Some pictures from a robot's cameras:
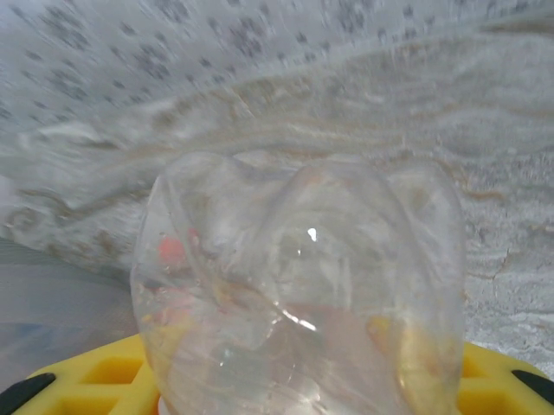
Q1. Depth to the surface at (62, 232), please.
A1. 14.7 inches

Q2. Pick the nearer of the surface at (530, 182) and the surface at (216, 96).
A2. The surface at (530, 182)

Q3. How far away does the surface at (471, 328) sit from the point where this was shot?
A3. 9.9 inches

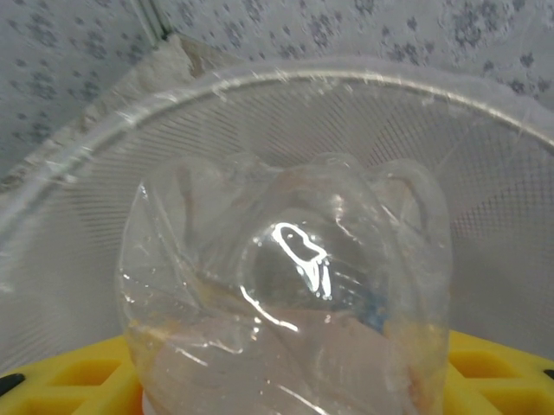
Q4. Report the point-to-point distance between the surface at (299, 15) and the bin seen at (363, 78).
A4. 13.8 inches

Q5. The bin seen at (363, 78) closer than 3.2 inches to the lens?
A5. No

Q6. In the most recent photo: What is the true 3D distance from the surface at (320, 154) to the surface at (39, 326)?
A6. 6.3 inches

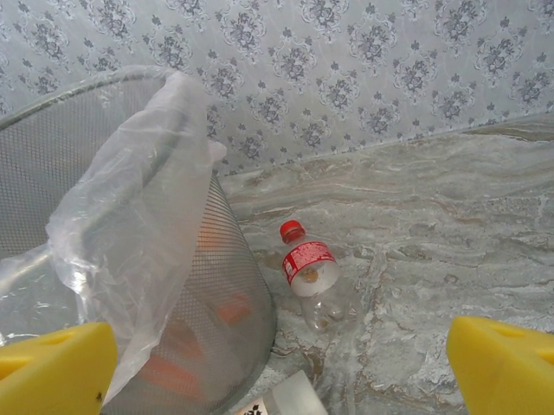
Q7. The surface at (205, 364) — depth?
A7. 11.5 inches

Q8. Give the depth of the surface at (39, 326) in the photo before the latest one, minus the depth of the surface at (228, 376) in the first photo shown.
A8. 3.8 inches

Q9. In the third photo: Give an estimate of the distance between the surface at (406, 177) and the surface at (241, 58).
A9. 12.1 inches

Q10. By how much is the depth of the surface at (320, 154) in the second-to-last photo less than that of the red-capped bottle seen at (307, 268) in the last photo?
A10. 7.2 inches

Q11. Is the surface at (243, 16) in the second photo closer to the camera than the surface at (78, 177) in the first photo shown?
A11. No

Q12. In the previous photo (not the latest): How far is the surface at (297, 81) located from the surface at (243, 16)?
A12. 16.8 inches

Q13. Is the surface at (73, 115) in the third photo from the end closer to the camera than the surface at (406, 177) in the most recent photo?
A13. Yes

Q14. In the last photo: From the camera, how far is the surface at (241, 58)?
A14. 20.0 inches

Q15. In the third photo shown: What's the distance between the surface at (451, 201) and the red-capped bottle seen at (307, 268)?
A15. 8.9 inches

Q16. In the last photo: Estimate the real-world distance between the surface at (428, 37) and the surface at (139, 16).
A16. 16.1 inches

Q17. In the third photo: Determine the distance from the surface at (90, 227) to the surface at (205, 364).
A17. 7.6 inches

